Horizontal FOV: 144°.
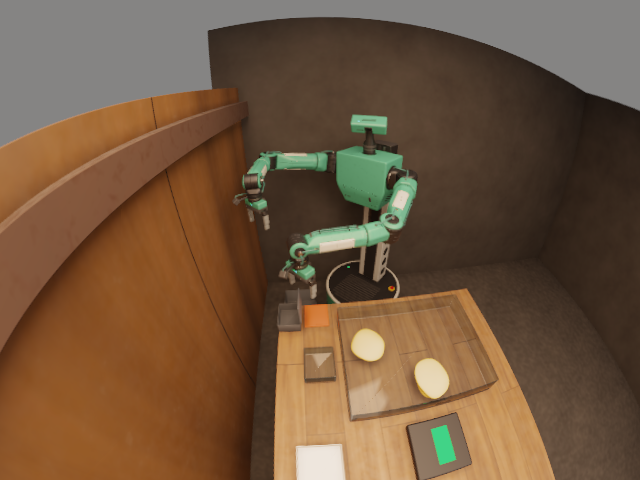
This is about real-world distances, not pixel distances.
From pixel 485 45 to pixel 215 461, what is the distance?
2.903 meters

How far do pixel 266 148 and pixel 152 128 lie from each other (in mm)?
1141

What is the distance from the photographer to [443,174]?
1821 mm

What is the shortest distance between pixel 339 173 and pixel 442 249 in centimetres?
143.6

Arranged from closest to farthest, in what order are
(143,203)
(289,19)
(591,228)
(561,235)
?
(143,203)
(289,19)
(591,228)
(561,235)

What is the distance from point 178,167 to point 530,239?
334.6 centimetres

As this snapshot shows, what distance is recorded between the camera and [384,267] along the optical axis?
1919 millimetres

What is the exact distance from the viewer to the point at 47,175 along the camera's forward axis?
236 mm

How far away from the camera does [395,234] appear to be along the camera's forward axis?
93.1 centimetres

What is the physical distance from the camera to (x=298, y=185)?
71.96 inches

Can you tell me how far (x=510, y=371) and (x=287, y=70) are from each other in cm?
203.2

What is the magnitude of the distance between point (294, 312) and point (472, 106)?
189.3 centimetres

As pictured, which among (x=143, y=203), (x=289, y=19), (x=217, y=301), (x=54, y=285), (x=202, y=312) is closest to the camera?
(x=54, y=285)

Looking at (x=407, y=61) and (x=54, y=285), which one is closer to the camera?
(x=54, y=285)

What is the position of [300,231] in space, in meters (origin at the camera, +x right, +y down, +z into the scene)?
(-0.158, -0.069, 2.053)

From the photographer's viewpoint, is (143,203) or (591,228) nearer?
(143,203)

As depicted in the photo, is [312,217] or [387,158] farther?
[312,217]

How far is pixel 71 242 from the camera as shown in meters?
0.254

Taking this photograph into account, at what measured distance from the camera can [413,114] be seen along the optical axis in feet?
5.099

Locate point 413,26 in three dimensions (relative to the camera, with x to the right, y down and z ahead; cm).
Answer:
(62.2, -142.0, 118.5)

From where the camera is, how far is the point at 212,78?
52.59 inches

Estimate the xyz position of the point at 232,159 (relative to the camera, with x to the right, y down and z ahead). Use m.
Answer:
(-0.509, -0.468, 1.368)

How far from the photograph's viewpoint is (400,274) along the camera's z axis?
7.851ft
